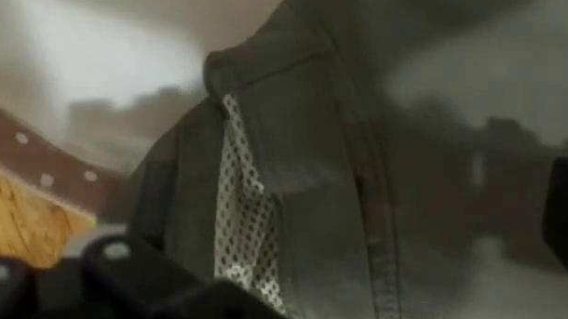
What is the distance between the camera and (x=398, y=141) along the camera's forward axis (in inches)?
8.11

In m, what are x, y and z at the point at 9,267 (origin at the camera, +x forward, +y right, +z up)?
(0.107, -0.044, -0.017)

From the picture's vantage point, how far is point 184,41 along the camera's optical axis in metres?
0.248

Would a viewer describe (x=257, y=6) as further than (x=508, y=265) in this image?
Yes

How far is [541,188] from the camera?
197mm

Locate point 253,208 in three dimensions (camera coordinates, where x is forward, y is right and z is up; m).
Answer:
(0.223, -0.010, -0.016)

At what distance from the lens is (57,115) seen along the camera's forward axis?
0.225m

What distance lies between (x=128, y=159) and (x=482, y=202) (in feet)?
0.385

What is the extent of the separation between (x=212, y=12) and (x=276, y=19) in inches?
1.99

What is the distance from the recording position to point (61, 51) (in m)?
0.226

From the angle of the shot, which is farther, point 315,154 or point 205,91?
point 205,91

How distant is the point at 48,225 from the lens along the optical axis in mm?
2045

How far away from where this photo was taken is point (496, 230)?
20.0cm

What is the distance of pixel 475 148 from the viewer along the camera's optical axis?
20.2cm

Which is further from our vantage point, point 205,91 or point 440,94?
point 205,91

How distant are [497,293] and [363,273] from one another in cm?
3.8

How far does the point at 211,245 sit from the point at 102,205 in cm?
4.0
